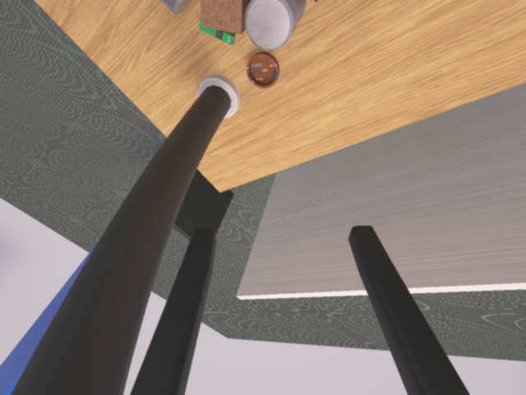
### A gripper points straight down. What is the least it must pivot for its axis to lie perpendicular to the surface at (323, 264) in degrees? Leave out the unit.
90

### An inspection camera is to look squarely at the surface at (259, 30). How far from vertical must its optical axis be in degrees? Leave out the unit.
0

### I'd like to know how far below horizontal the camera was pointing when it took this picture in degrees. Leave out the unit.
41

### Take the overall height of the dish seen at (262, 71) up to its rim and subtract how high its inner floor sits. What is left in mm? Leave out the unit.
12

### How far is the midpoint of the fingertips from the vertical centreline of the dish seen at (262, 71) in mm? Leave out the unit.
163

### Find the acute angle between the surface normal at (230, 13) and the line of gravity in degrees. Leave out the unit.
0

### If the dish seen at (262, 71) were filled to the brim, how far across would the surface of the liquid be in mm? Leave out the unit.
54

